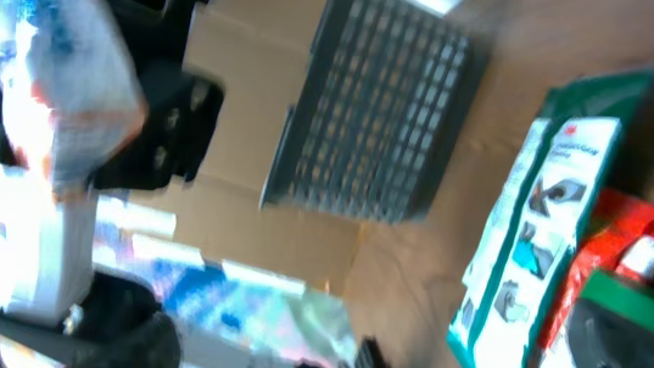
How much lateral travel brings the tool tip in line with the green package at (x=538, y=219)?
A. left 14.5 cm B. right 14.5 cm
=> B.
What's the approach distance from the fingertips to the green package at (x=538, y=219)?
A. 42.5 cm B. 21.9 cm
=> B.
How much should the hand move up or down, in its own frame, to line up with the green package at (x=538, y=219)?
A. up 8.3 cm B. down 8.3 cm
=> B.
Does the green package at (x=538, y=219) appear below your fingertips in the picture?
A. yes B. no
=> B.
